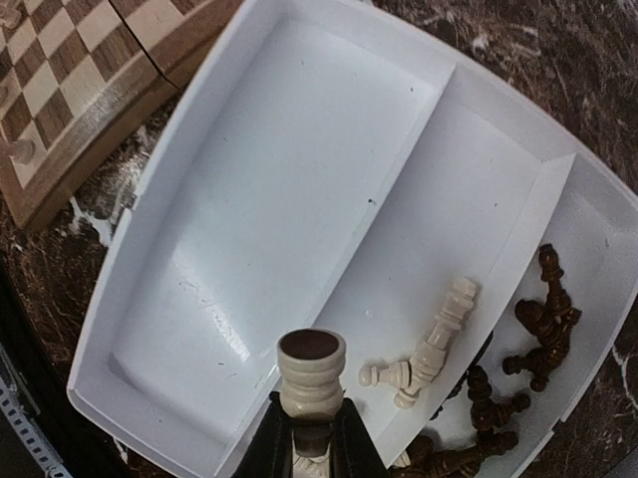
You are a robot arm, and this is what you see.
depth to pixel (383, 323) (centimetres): 18
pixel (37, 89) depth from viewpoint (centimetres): 16
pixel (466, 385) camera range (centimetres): 18
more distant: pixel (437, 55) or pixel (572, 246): pixel (572, 246)
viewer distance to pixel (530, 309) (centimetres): 16
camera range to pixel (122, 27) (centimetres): 16
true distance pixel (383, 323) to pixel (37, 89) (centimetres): 27
